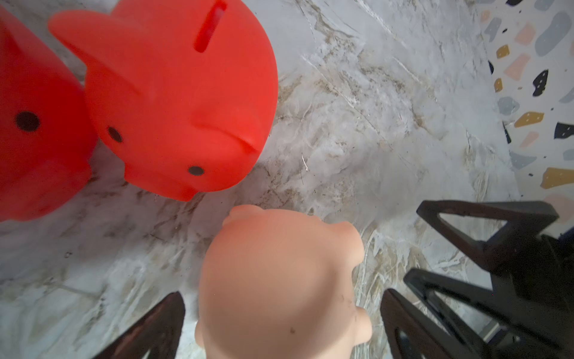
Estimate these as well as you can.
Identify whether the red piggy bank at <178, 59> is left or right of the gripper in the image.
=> left
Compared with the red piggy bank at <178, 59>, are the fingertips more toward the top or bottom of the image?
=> bottom
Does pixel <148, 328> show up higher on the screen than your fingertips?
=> no
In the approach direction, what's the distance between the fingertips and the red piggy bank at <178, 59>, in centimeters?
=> 4 cm
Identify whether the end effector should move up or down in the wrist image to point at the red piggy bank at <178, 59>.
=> up
